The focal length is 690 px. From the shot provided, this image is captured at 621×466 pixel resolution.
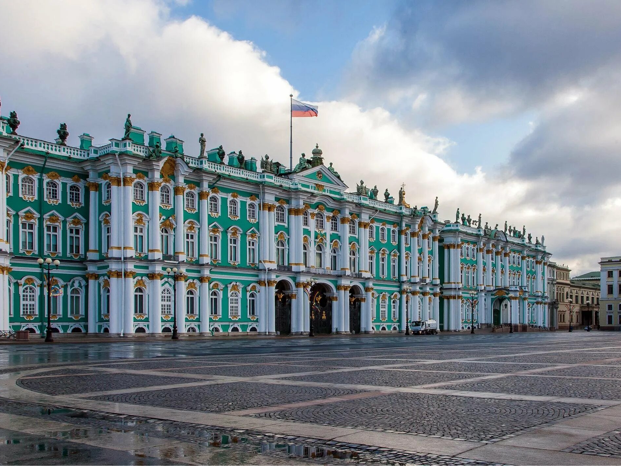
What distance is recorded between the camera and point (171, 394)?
49.5ft

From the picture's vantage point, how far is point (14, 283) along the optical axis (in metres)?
53.9

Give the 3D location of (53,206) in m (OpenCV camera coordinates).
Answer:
(-21.48, -2.22, 57.51)

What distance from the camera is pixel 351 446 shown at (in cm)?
947

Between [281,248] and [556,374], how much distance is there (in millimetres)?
53964

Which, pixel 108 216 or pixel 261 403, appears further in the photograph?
pixel 108 216

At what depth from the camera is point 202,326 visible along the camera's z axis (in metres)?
64.1

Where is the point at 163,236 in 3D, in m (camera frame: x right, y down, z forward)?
(-13.16, 0.32, 61.80)

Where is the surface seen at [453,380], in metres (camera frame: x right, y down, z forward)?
(3.78, 3.92, 18.35)

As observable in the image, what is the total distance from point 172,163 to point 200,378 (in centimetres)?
4523

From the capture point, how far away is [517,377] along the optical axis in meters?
19.2

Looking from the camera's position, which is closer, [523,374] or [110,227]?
[523,374]

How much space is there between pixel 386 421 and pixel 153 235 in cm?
5074

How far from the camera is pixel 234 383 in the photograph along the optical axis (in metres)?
17.5

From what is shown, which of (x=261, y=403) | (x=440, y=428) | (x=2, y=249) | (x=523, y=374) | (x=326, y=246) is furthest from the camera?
(x=326, y=246)

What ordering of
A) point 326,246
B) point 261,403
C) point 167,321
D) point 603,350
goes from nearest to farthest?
point 261,403 < point 603,350 < point 167,321 < point 326,246

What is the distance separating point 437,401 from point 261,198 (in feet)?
190

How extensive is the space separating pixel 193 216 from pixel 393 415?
5414cm

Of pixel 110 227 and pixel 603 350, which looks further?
pixel 110 227

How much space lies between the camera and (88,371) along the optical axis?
21.0m

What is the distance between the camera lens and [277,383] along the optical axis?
17.6 meters

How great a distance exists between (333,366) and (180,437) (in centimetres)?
1379

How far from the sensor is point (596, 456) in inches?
344
